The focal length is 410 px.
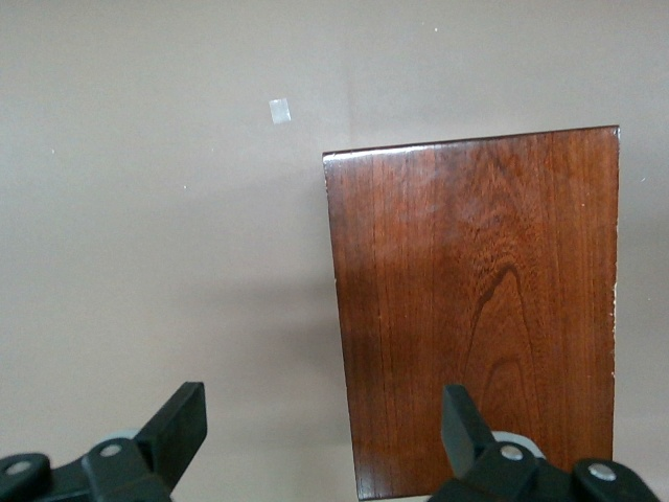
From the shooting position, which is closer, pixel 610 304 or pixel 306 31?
pixel 610 304

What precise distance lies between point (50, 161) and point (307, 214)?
0.358m

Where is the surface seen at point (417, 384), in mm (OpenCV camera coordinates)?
(75, 121, 381)

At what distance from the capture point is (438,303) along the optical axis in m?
0.367

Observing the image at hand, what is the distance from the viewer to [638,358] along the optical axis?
60.0cm

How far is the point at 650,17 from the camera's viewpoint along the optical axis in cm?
52.1

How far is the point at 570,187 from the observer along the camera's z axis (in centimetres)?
35.1

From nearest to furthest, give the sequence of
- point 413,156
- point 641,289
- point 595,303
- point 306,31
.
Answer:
point 413,156 < point 595,303 < point 306,31 < point 641,289

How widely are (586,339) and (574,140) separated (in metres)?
0.182

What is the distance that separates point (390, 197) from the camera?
0.350 metres

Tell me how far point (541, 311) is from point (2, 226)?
2.267ft

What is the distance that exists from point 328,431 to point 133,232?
0.409 m

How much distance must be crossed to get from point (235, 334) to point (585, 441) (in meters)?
0.444

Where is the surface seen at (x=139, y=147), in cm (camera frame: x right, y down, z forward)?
(-26.9, -14.6, 54.6)

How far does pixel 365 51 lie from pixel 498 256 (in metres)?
0.333

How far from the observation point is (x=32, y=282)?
0.577m

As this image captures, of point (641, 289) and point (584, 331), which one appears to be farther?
point (641, 289)

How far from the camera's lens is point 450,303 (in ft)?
1.205

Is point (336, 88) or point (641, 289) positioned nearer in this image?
point (336, 88)

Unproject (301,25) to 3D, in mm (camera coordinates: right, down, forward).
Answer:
(-47, -298, 521)

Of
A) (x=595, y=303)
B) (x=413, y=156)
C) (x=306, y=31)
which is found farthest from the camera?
(x=306, y=31)

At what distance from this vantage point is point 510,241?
35.8cm

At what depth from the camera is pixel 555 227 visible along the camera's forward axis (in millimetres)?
357
